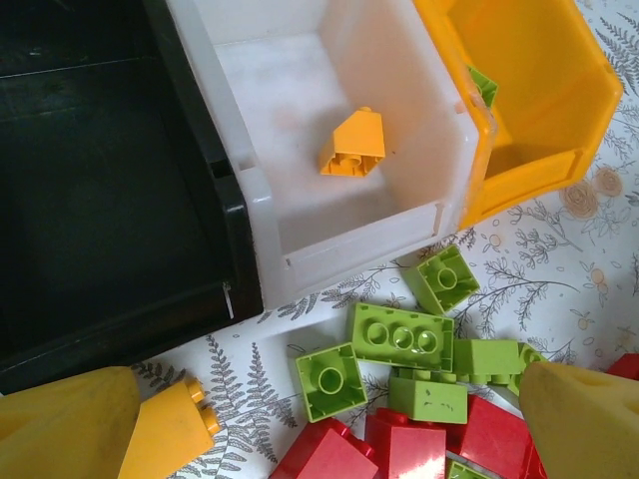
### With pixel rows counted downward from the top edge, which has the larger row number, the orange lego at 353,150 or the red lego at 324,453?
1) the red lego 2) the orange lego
1) the red lego

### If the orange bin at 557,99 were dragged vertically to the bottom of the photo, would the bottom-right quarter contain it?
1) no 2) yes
2) yes

